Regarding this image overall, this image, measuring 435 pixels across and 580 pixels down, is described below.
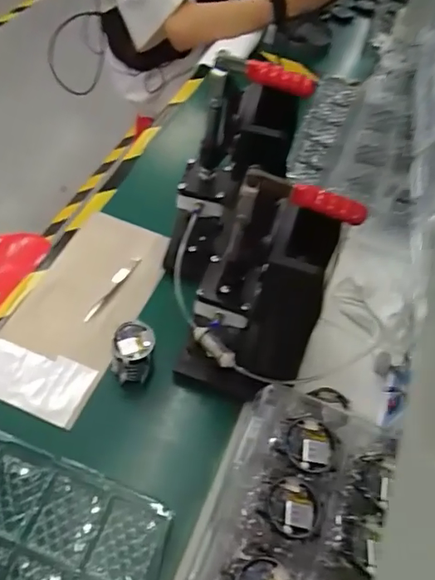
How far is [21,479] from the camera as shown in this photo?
48.8 cm

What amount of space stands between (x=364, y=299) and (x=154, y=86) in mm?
834

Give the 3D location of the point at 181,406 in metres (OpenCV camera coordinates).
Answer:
(-0.039, 0.127, 0.554)

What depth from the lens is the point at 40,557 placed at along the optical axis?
45.3 centimetres

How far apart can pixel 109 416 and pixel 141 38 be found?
31.03 inches

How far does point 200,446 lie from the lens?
547 millimetres

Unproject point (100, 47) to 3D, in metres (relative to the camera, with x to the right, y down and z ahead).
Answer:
(-0.312, -0.643, 1.339)

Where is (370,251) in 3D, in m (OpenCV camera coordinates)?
(0.202, -0.051, 0.668)

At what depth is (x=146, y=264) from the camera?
2.118 ft

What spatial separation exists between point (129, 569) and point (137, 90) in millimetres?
1111

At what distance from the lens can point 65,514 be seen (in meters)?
0.475

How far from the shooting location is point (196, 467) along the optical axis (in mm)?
545

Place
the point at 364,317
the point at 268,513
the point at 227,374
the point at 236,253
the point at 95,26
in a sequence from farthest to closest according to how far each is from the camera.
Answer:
the point at 95,26 → the point at 364,317 → the point at 227,374 → the point at 236,253 → the point at 268,513

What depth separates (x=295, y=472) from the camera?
0.414 m

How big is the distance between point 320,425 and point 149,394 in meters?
0.204

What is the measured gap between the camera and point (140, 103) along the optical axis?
49.18 inches

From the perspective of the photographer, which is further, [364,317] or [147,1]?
[147,1]

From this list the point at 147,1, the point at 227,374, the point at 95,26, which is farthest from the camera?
the point at 95,26

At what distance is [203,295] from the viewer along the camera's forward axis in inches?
19.51

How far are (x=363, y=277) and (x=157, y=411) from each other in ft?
0.974

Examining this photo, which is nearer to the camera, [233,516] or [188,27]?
[233,516]

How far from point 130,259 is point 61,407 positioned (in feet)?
0.658

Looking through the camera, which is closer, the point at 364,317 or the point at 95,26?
the point at 364,317
